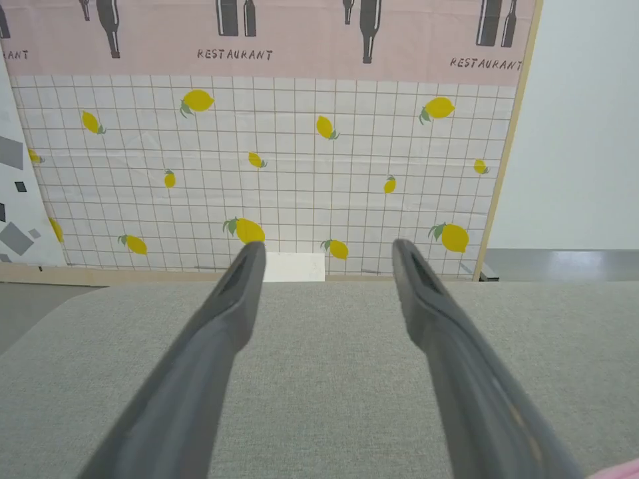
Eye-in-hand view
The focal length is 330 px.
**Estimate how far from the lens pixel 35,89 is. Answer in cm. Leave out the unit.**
74.3

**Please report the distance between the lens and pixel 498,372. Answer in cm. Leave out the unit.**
6.3

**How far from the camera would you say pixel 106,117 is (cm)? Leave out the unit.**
77.6

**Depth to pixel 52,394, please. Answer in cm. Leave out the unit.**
27.4

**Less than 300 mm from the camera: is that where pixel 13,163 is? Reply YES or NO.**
NO

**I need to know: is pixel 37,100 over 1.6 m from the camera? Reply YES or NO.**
NO

